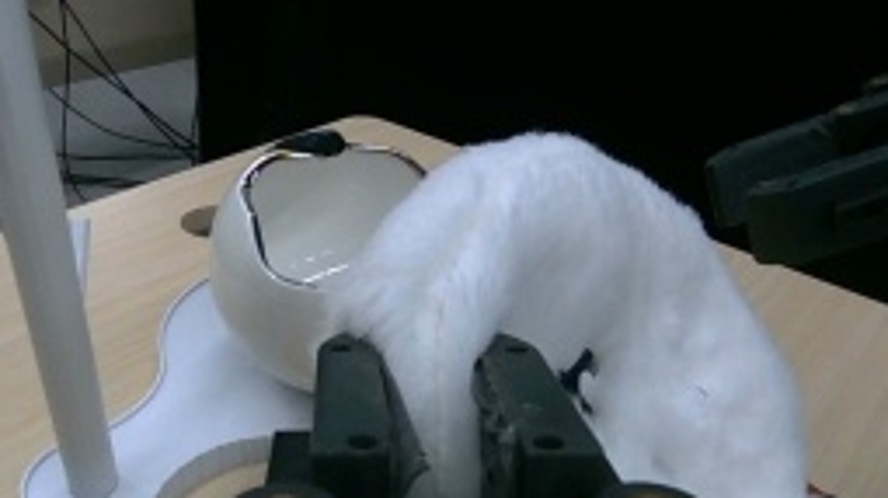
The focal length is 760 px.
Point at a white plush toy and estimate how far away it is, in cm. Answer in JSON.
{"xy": [538, 249], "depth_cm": 14.1}
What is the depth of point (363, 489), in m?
0.08
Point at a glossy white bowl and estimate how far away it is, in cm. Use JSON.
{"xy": [308, 203], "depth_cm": 33.8}
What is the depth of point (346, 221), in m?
0.34
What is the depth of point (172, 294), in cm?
45.5
